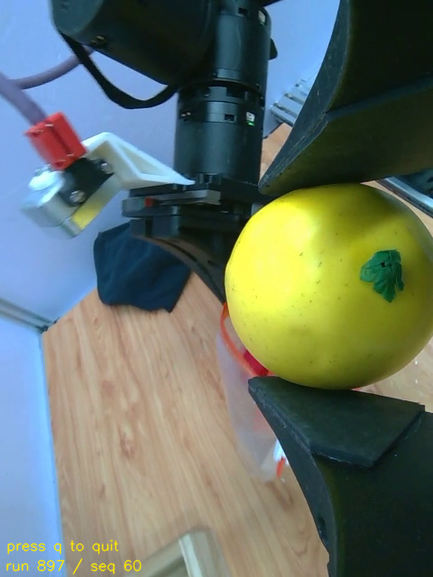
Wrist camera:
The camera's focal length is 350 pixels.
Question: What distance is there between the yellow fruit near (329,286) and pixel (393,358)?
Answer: Around 0.030 m

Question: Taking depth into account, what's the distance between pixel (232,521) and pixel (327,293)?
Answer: Around 0.424 m

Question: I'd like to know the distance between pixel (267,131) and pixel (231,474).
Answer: Around 0.655 m

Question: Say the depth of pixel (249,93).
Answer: Around 0.204 m

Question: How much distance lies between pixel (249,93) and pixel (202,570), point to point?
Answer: Around 0.442 m

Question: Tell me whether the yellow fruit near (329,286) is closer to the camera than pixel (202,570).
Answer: Yes

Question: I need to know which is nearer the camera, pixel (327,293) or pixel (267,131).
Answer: Pixel (327,293)

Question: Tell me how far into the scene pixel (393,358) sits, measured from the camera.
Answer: Around 0.105 m

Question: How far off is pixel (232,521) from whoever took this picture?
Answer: Around 0.417 m

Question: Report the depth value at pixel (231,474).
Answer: Around 0.443 m

